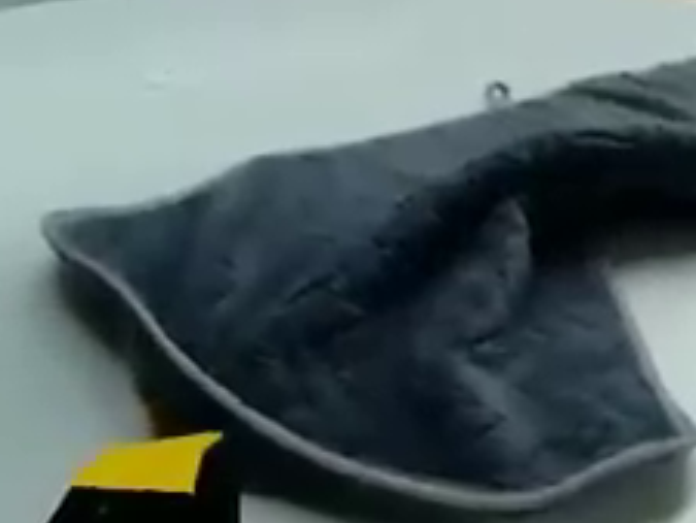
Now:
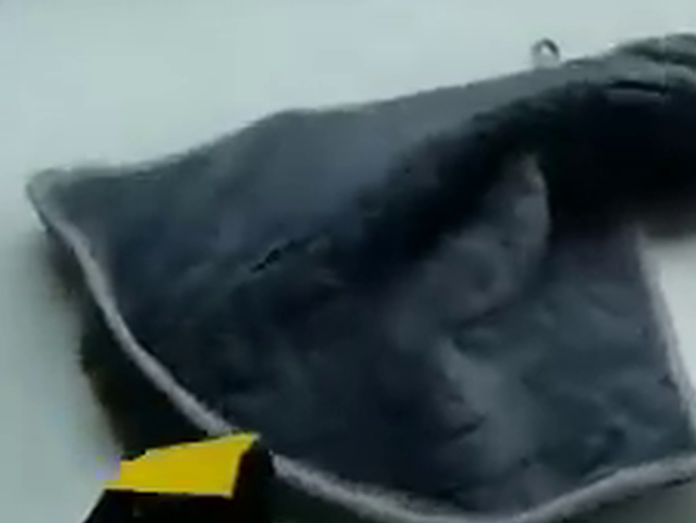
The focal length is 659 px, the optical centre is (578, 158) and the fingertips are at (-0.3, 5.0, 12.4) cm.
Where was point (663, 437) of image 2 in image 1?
[647, 426]
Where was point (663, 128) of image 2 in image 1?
[623, 171]
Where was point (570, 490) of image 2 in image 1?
[582, 468]
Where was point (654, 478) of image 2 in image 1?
[646, 455]
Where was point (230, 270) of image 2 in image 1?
[260, 303]
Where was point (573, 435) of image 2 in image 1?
[573, 428]
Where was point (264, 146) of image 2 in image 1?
[261, 186]
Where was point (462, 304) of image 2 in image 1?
[469, 326]
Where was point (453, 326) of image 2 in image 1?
[465, 344]
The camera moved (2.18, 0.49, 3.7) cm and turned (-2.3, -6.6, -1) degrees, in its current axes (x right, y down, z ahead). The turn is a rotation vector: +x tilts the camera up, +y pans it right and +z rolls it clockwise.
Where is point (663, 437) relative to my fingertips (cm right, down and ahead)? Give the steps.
Match in image 1: (647, 426)
Lens distortion: large, but it has little effect on this depth
Without the rotation = (647, 426) rotated by (2.3, 6.6, 1) degrees = (719, 402)
Disparity in x = 719 - 663 = 56 px
Pixels from centre = 719 - 578 = 141 px
Depth = (focal length * move right - pixels from centre * move ahead) / disparity = (659 * 2.18 - 141 * 3.7) / 56 = (1436.62 - 521.7) / 56 = 914.92 / 56 = 16.3 cm
Right of the camera ≈ 2.3 cm
Down from the camera ≈ 7.5 cm
Offset = (right, down, depth) - fingertips = (2.3, 7.5, 16.3) - (-0.3, 5.0, 12.4) = (2.6, 2.5, 3.9) cm
Is that point where the fingertips would close? no
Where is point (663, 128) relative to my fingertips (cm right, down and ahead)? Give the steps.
Match in image 1: (623, 171)
Lens distortion: small
Without the rotation = (623, 171) rotated by (2.3, 6.6, 1) degrees = (700, 146)
Disparity in x = 700 - 663 = 37 px
Pixels from centre = 700 - 578 = 122 px
Depth = (focal length * move right - pixels from centre * move ahead) / disparity = (659 * 2.18 - 122 * 3.7) / 37 = (1436.62 - 451.4) / 37 = 985.22 / 37 = 26.6 cm
Right of the camera = (x - centre x) * depth / focal length = (663 - 578) * 26.6 / 659 = 3.4 cm
Down from the camera = (y - centre y) * depth / focal length = (128 - 158) * 26.6 / 659 = -1.2 cm
Offset = (right, down, depth) - fingertips = (3.4, -1.2, 26.6) - (-0.3, 5.0, 12.4) = (3.7, -6.2, 14.2) cm
Is that point where the fingertips would close? no
